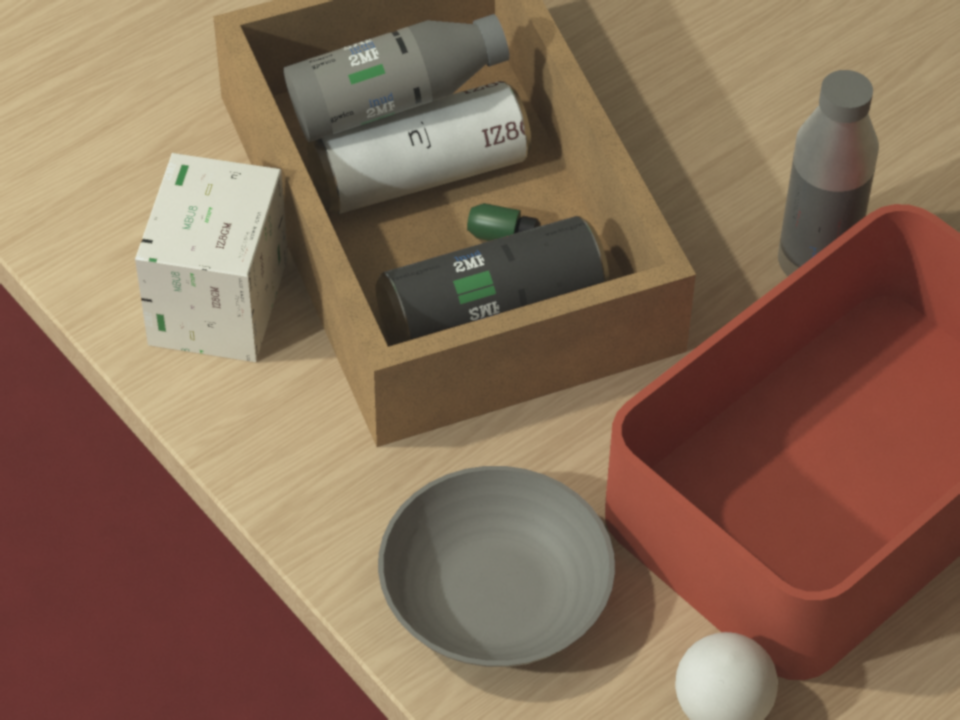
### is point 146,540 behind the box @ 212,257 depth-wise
Yep

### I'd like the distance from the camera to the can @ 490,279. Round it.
Approximately 1.6 m

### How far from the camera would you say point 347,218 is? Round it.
Approximately 1.6 m

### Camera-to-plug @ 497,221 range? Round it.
Approximately 1.6 m

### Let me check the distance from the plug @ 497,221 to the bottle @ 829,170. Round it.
Approximately 0.2 m

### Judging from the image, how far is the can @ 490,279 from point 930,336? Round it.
Approximately 0.3 m

